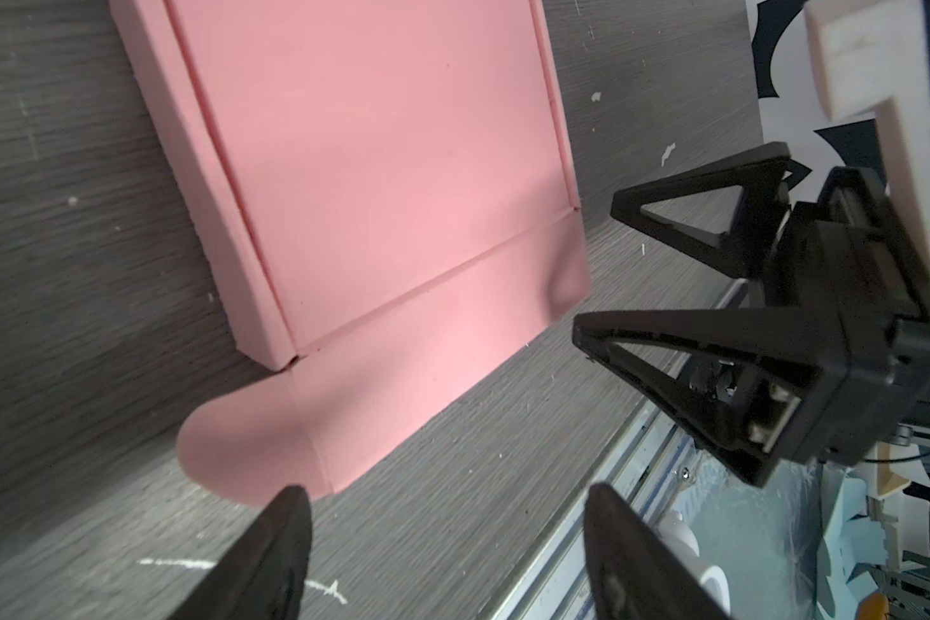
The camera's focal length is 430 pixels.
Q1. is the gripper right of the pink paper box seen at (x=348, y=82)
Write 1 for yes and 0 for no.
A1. 1

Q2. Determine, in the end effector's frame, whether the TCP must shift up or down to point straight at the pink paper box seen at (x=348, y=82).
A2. up

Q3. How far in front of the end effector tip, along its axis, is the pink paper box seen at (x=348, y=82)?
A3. 7.6 centimetres

